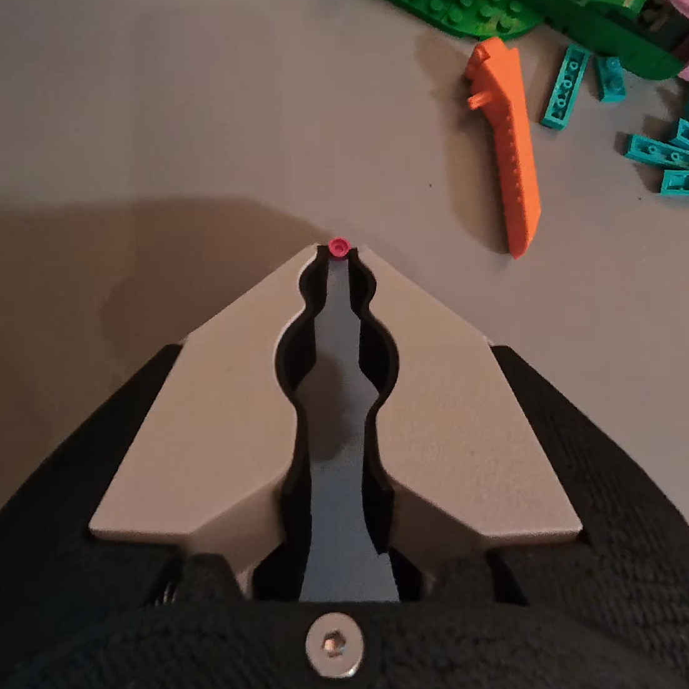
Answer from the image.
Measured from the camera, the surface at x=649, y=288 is 16.4 centimeters away.
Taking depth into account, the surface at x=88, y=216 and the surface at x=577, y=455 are 15.0 centimeters apart.
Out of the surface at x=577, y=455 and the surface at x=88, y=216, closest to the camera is the surface at x=577, y=455.
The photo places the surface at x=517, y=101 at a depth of 15.1 centimeters.
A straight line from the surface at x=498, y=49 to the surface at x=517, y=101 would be 1.9 centimeters long.
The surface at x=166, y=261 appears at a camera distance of 15.4 centimeters.
